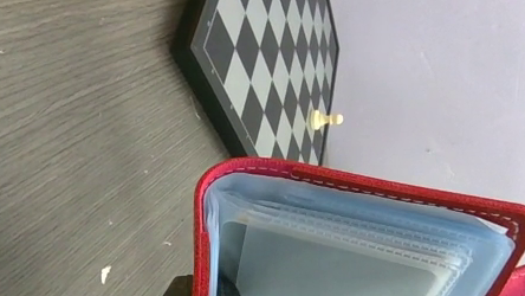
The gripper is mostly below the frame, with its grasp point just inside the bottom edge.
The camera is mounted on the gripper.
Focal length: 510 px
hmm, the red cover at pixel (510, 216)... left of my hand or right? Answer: right
